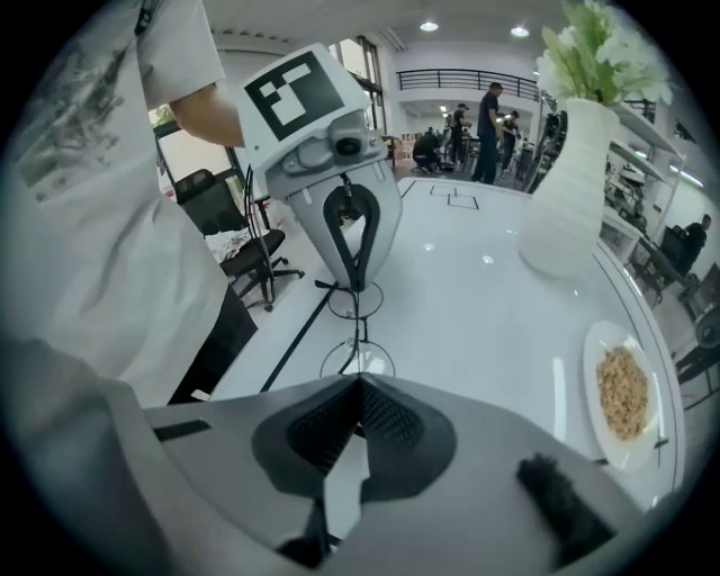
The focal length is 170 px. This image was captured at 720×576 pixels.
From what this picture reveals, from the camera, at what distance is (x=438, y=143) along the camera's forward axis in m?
2.198

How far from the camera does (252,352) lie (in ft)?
0.474

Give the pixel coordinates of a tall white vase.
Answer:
(567, 190)

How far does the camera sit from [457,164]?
2.750 meters

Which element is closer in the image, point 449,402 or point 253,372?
point 449,402

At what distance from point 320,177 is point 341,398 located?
0.518 feet

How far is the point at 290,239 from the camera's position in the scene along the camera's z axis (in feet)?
6.443

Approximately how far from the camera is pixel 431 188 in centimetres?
41.6

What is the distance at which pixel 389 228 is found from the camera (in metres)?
0.139

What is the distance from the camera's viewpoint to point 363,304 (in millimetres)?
168

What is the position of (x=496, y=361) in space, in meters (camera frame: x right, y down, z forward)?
(0.105, 0.057, 0.106)

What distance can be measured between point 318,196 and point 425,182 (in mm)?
478

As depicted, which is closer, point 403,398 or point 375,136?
point 403,398

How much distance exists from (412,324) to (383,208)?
10.3cm

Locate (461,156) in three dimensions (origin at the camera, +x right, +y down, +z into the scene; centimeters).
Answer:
(202.5, -271.5, 264.9)

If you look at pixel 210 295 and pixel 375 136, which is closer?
pixel 375 136

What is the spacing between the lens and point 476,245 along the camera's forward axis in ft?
0.688

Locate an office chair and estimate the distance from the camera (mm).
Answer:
(257, 258), 968 mm

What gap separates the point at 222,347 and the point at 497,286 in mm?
361
